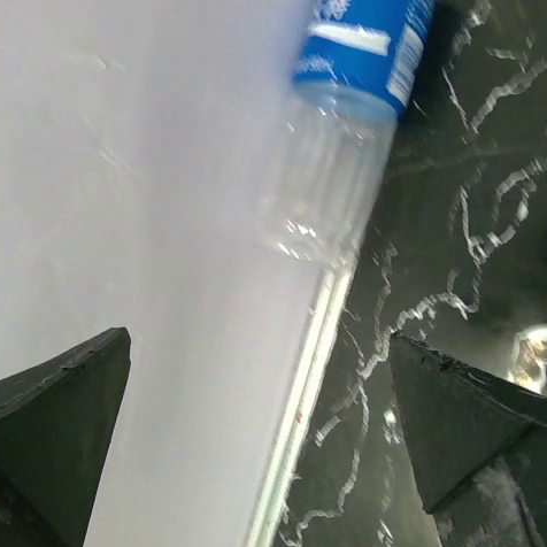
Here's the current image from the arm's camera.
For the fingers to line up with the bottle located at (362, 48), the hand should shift 5.1 centimetres to the right.
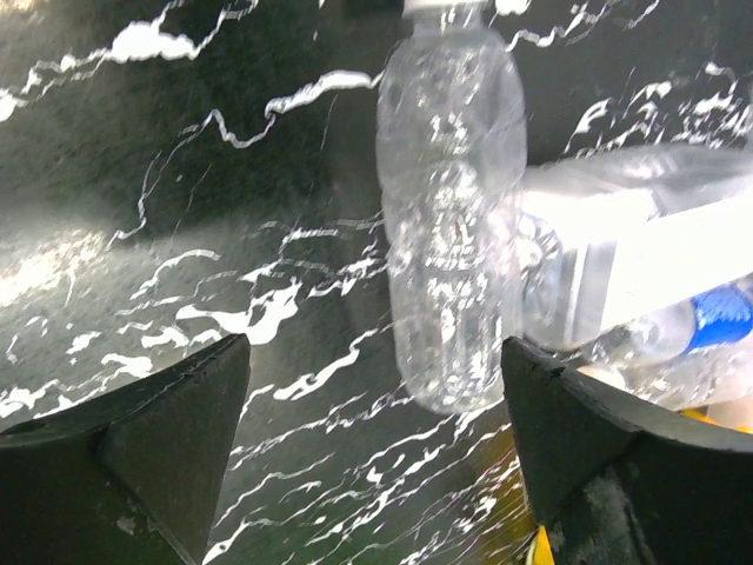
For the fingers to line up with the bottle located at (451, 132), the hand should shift 3.1 centimetres to the right.
